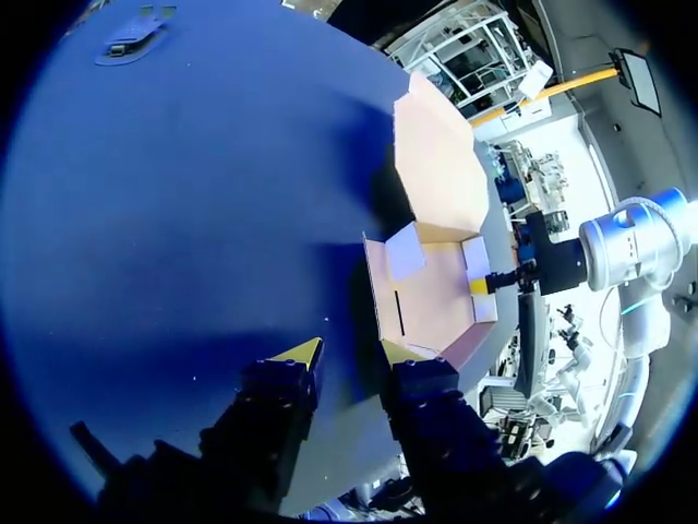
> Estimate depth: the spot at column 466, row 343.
Close to 25.2 cm.
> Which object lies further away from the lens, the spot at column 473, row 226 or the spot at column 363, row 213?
It would be the spot at column 473, row 226.
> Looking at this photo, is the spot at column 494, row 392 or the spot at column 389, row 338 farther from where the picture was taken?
I'd go with the spot at column 494, row 392.
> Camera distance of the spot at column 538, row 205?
315.0 cm.
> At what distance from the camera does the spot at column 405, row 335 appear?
Somewhere near 20.5 cm.
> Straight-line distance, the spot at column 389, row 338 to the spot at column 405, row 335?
~2.7 cm
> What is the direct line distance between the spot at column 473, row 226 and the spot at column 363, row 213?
The distance is about 17.1 cm.
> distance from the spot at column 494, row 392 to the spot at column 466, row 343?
Around 189.6 cm, point to point.
